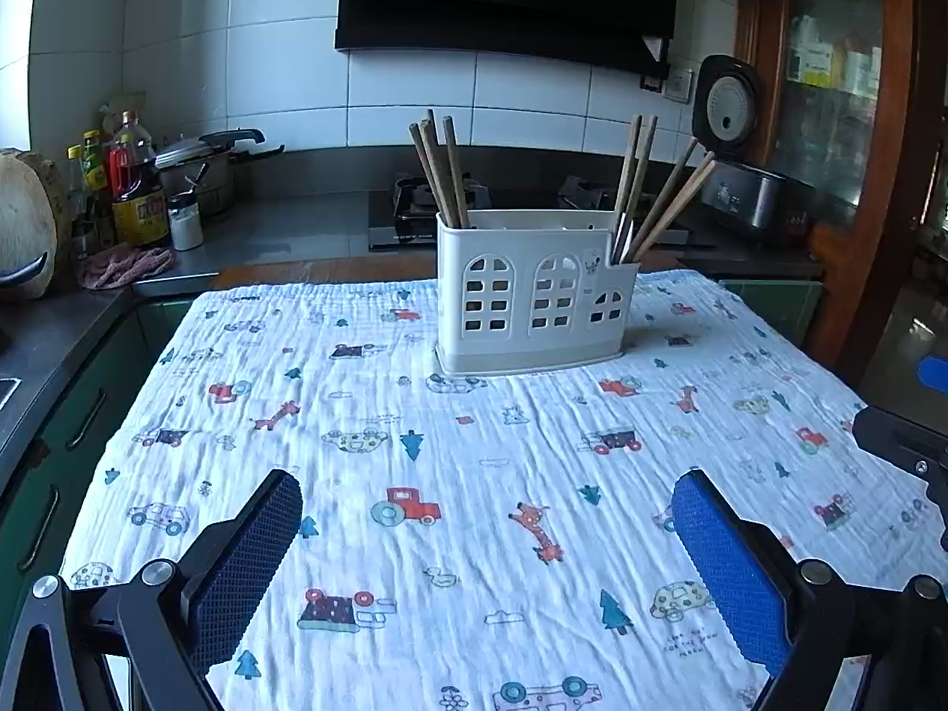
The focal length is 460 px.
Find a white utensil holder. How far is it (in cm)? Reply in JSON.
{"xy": [529, 295], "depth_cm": 40.7}
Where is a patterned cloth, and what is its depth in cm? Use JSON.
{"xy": [488, 635], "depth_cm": 21.9}
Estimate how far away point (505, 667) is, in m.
0.201
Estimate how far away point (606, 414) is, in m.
0.391
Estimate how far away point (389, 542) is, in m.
0.269
